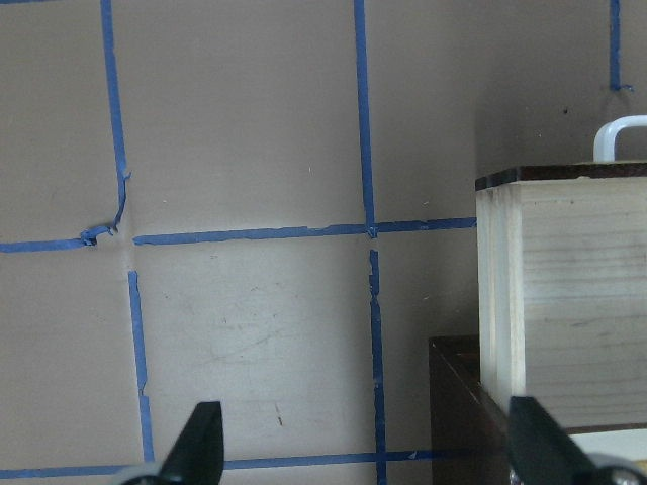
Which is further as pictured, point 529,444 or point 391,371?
point 391,371

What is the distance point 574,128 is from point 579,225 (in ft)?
0.52

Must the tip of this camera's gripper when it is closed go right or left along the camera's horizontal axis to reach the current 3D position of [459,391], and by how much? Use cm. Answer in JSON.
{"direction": "right", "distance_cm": 9.2}

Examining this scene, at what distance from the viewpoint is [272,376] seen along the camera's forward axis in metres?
0.48

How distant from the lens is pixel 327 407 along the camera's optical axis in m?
0.48

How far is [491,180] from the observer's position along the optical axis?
0.32m

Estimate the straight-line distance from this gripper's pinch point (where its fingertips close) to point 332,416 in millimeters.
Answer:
345

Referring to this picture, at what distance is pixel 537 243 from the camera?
348 millimetres

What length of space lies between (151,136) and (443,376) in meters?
0.36

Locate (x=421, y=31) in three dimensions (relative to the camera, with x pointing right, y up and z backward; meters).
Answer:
(0.091, 0.203, -0.448)

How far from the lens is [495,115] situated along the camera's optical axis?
0.46 m

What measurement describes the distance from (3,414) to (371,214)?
17.00 inches

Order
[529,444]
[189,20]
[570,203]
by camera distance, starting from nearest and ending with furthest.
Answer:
[529,444], [570,203], [189,20]

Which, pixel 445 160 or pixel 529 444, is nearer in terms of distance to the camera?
pixel 529 444

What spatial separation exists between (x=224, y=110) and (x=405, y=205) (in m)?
0.20

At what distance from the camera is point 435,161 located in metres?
0.46

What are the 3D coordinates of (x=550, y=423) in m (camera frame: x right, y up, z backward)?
(0.060, -0.048, -0.125)

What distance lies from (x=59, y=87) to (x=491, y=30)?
0.42 m

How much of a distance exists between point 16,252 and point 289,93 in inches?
12.37

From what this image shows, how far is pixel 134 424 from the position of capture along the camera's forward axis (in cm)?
48.4

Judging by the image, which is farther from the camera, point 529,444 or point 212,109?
point 212,109

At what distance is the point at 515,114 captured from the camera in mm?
455

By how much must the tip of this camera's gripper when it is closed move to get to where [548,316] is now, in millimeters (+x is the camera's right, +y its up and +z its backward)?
(153, 3, -190)

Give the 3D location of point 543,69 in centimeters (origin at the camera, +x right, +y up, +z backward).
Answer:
(20.9, 16.9, -45.1)

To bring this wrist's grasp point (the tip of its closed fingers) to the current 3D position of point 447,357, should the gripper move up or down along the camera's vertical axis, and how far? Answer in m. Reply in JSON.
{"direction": "down", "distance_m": 0.043}

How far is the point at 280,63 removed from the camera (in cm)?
45.0

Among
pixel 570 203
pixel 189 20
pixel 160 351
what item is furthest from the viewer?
pixel 160 351
